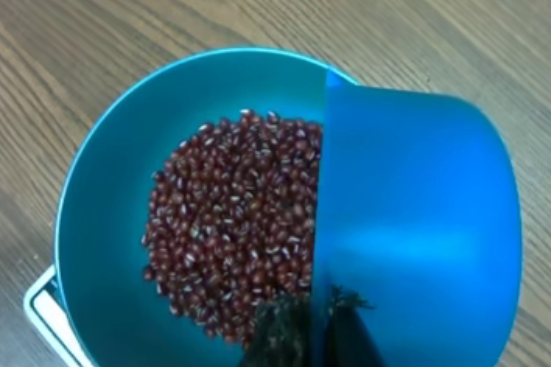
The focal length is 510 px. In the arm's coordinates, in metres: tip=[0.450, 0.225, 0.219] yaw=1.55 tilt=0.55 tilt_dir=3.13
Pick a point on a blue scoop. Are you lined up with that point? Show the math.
Blue scoop: pixel (417, 210)
Spot straight below the gripper: (328, 240)
Gap right in the image ~ 0.018 m
Gap up in the image ~ 0.021 m
Image right, in the arm's axes = (cos(yaw), sin(yaw)) = (cos(1.55), sin(1.55)) = (0.021, 1.000)
Image up, in the arm's axes = (-sin(yaw), cos(yaw)) = (-1.000, 0.021)
Move = gap right * image right + gap up * image up = 0.018 * (0.021, 1.000) + 0.021 * (-1.000, 0.021) = (-0.021, 0.018) m
New position = tip + move = (0.450, 0.225) + (-0.021, 0.018) = (0.429, 0.243) m
Distance to move = sqrt((-0.021)**2 + 0.018**2) = 0.028 m
Lined up (within 0.02 m)? 0.028 >= 0.02, so no
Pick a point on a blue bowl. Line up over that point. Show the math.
Blue bowl: pixel (168, 366)
Spot straight below the gripper: (328, 240)
Gap right in the image ~ -0.075 m
Gap up in the image ~ -0.056 m
Image right, in the arm's axes = (cos(yaw), sin(yaw)) = (cos(1.55), sin(1.55)) = (0.021, 1.000)
Image up, in the arm's axes = (-sin(yaw), cos(yaw)) = (-1.000, 0.021)
Move = gap right * image right + gap up * image up = -0.075 * (0.021, 1.000) + (-0.056) * (-1.000, 0.021) = (0.054, -0.076) m
New position = tip + move = (0.450, 0.225) + (0.054, -0.076) = (0.504, 0.149) m
Distance to move = sqrt(0.054**2 + (-0.076)**2) = 0.093 m
Lined up to begin with (within 0.02 m)? 0.093 >= 0.02, so no
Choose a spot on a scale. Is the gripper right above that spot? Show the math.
Scale: pixel (41, 304)
Spot straight below the gripper: (328, 240)
Gap right in the image ~ -0.171 m
Gap up in the image ~ -0.040 m
Image right, in the arm's axes = (cos(yaw), sin(yaw)) = (cos(1.55), sin(1.55)) = (0.021, 1.000)
Image up, in the arm's axes = (-sin(yaw), cos(yaw)) = (-1.000, 0.021)
Move = gap right * image right + gap up * image up = -0.171 * (0.021, 1.000) + (-0.040) * (-1.000, 0.021) = (0.036, -0.172) m
New position = tip + move = (0.450, 0.225) + (0.036, -0.172) = (0.486, 0.053) m
Distance to move = sqrt(0.036**2 + (-0.172)**2) = 0.176 m
Lined up (within 0.02 m)? 0.176 >= 0.02, so no
